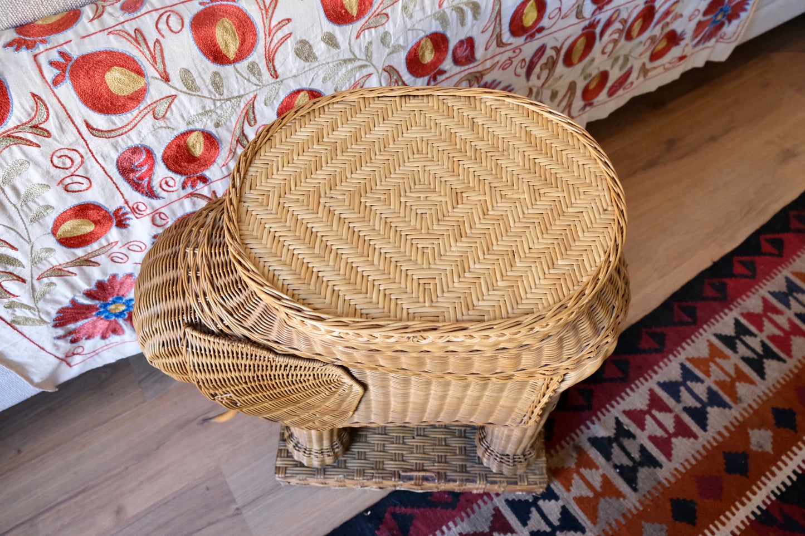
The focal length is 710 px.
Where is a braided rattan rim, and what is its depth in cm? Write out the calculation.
Pixel: (423, 328)
Endpoints: (227, 241), (623, 232)
Size in pixels = √((623 - 227)² + (241 - 232)²) = 396 px
True size ≈ 40.3 cm
Distance = focal length × true size / size in pixels = 710 × 40.3 / 396 = 72.3 cm
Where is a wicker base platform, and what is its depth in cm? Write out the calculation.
Pixel: (412, 463)
Endpoints: (277, 458), (542, 466)
Size in pixels = √((542 - 277)² + (466 - 458)²) = 265 px
True size ≈ 39.9 cm
Distance = focal length × true size / size in pixels = 710 × 39.9 / 265 = 106.9 cm
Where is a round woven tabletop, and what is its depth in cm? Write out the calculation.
Pixel: (424, 210)
Endpoints: (228, 210), (620, 210)
Size in pixels = 620 - 228 = 392 px
True size ≈ 43.0 cm
Distance = focal length × true size / size in pixels = 710 × 43.0 / 392 = 77.9 cm
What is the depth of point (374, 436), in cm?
109.3
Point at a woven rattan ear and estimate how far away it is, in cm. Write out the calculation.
Pixel: (271, 382)
Endpoints: (186, 355), (354, 407)
Size in pixels = √((354 - 186)² + (407 - 355)²) = 176 px
True size ≈ 19.9 cm
Distance = focal length × true size / size in pixels = 710 × 19.9 / 176 = 80.3 cm
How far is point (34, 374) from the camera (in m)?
1.063
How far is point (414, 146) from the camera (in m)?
0.826
